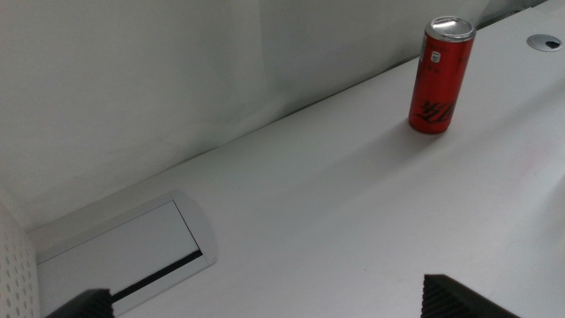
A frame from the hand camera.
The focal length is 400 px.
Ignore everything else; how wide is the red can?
0.053 m
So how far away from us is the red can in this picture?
0.450 m
